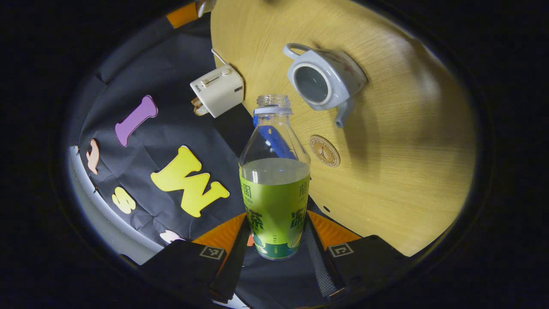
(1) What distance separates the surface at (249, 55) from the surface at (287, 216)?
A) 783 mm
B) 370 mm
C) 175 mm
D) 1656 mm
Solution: B)
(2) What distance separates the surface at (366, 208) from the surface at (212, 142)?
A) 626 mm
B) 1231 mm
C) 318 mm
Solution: A)
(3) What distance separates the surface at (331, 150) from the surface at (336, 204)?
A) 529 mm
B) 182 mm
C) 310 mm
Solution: C)
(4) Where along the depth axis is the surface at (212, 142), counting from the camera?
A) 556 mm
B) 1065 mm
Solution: A)
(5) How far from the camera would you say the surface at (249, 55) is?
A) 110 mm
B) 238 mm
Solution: B)
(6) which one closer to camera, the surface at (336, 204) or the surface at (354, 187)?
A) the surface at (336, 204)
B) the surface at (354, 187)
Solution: B)
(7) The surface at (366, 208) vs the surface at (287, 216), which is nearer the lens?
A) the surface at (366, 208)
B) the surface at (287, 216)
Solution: B)
